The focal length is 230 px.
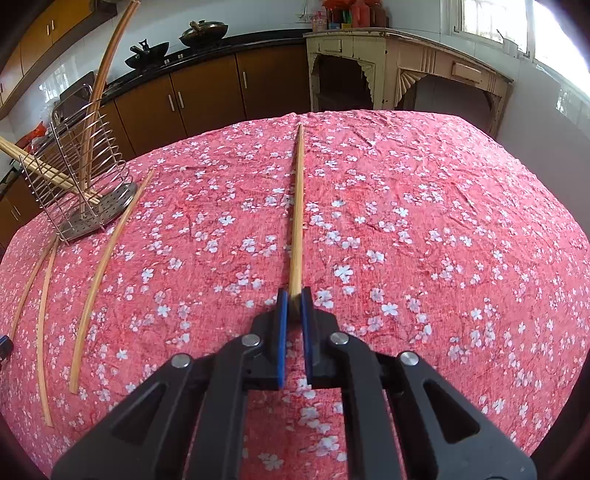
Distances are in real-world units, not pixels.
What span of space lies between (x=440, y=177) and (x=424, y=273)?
0.138 meters

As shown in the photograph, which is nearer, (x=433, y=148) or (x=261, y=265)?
(x=261, y=265)

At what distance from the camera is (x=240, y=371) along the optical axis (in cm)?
6.3

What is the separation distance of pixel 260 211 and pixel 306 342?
0.120m

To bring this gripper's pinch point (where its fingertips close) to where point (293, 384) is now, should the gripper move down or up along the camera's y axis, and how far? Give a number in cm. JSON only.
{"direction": "down", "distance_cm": 3.5}

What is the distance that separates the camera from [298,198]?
0.181 metres

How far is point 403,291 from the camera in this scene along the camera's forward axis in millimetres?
125

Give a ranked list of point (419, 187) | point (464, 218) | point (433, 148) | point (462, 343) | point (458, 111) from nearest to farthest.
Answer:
point (462, 343)
point (464, 218)
point (419, 187)
point (433, 148)
point (458, 111)

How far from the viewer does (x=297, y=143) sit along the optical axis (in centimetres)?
25.1

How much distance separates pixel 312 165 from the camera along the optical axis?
218mm

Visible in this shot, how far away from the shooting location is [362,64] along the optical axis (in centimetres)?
53.6

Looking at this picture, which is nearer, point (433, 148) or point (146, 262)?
point (146, 262)

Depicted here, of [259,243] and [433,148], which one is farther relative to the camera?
[433,148]

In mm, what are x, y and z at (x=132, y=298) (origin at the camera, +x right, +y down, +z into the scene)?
(-118, 42, 131)

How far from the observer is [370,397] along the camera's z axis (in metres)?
0.050

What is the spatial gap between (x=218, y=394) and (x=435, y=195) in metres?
0.221

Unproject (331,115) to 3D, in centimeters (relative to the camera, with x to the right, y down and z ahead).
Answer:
(5.8, -19.8, 31.5)

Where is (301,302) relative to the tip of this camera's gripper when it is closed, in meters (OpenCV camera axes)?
(0.002, -0.005, -0.017)

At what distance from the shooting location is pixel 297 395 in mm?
93

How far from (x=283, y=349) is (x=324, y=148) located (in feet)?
0.729

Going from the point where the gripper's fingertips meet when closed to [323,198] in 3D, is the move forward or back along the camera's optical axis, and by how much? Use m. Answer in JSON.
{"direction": "forward", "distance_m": 0.054}

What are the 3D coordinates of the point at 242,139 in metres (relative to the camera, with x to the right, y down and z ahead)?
(-0.067, -0.131, 0.269)

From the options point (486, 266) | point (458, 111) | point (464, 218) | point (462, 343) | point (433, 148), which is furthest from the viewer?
point (458, 111)

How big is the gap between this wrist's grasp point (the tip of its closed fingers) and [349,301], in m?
0.031

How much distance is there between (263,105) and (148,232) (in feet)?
4.115

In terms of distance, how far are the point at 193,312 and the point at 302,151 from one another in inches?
7.55

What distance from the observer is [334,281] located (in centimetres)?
13.4
